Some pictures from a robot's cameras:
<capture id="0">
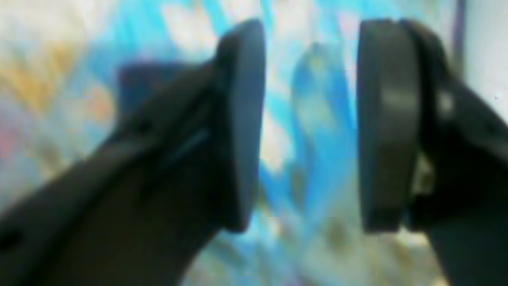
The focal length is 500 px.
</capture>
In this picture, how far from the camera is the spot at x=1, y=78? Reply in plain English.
The distance between the camera and the spot at x=1, y=78 comes out to 0.152 meters.
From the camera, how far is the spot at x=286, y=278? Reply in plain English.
Looking through the camera, the spot at x=286, y=278 is about 0.177 meters away.
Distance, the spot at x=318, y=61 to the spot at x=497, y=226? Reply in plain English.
The real-world distance between the spot at x=318, y=61 and the spot at x=497, y=226 is approximately 0.098 meters.
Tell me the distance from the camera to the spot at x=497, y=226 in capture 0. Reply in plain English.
The camera sees the spot at x=497, y=226 in capture 0 at a depth of 0.073 meters.
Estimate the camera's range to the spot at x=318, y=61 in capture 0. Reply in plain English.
The depth of the spot at x=318, y=61 in capture 0 is 0.162 meters.
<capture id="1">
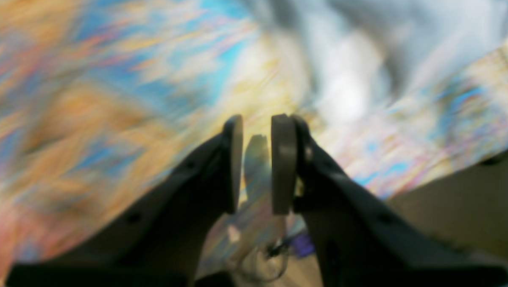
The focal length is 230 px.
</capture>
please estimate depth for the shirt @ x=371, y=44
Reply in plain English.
The picture puts the shirt @ x=371, y=44 at a depth of 0.180 meters.
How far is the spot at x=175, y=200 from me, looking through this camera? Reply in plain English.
The camera sees the spot at x=175, y=200 at a depth of 0.070 meters.
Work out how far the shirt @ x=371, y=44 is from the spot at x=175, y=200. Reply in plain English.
Straight-line distance, the shirt @ x=371, y=44 to the spot at x=175, y=200: 0.188 meters.
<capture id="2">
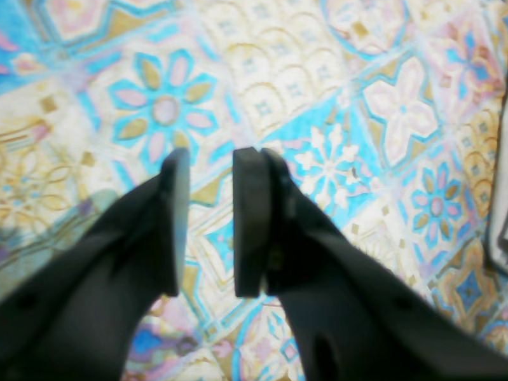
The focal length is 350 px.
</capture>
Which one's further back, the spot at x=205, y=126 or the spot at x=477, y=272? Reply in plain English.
Of the spot at x=205, y=126 and the spot at x=477, y=272, the more distant from the viewpoint is the spot at x=477, y=272.
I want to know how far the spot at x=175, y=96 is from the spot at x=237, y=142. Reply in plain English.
As the crow flies, the spot at x=175, y=96 to the spot at x=237, y=142 is 0.047 meters.
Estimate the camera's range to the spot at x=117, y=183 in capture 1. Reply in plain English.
Looking through the camera, the spot at x=117, y=183 in capture 1 is about 0.142 meters away.
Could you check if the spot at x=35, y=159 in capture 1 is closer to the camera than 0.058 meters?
No.
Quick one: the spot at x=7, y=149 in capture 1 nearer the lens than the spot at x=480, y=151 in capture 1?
Yes.
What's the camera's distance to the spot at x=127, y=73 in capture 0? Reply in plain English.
Along the camera's viewing axis, the spot at x=127, y=73 in capture 0 is 0.156 meters out.
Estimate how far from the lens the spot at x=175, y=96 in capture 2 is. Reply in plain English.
The camera sees the spot at x=175, y=96 in capture 2 at a depth of 0.200 meters.
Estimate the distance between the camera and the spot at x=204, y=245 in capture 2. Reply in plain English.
Along the camera's viewing axis, the spot at x=204, y=245 in capture 2 is 0.210 meters out.
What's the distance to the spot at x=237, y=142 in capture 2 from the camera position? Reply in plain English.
Seen from the camera, the spot at x=237, y=142 in capture 2 lies at a depth of 0.219 meters.
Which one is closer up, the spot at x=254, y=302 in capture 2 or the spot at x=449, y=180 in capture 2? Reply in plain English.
Of the spot at x=254, y=302 in capture 2 and the spot at x=449, y=180 in capture 2, nearest the camera position is the spot at x=254, y=302 in capture 2.
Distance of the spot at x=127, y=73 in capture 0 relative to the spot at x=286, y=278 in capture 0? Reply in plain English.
Taking depth into account, the spot at x=286, y=278 in capture 0 and the spot at x=127, y=73 in capture 0 are 0.085 meters apart.
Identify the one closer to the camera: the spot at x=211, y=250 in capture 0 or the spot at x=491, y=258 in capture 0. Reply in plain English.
In the comparison between the spot at x=211, y=250 in capture 0 and the spot at x=491, y=258 in capture 0, the closer to the camera is the spot at x=491, y=258 in capture 0.
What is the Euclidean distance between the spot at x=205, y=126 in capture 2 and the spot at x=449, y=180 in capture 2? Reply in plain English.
The straight-line distance between the spot at x=205, y=126 in capture 2 and the spot at x=449, y=180 in capture 2 is 0.231 meters.
